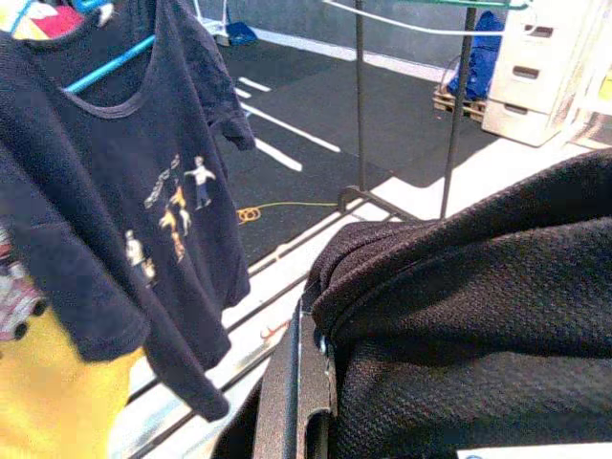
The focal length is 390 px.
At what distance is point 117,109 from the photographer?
37.4cm

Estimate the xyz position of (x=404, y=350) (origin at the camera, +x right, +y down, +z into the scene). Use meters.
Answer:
(0.017, 0.022, 0.069)

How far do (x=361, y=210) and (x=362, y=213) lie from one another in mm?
16

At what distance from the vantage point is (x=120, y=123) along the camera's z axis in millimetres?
376

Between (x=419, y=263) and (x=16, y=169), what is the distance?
0.30 metres

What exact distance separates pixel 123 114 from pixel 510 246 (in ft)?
1.31

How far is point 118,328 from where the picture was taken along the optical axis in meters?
0.34

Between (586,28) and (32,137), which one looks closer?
(32,137)

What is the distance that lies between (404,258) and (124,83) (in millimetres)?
404

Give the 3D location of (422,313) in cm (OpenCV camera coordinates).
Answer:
(1.9, 1.5, 6.8)

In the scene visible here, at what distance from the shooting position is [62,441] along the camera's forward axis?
45.8 centimetres

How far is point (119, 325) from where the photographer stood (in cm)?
33.7

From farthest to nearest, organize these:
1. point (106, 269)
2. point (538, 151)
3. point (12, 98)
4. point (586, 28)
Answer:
1. point (538, 151)
2. point (586, 28)
3. point (106, 269)
4. point (12, 98)

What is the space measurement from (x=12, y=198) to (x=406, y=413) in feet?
1.01

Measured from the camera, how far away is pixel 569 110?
4.715 feet

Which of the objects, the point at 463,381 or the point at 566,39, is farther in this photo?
the point at 566,39

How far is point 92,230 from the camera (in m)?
0.33

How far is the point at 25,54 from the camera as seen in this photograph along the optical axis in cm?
28.0

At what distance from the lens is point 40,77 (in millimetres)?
288

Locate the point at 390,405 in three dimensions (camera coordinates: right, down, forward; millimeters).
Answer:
(13, 29, 63)

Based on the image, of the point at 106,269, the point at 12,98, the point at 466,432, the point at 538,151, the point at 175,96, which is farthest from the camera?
the point at 538,151

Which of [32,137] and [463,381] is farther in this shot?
[32,137]
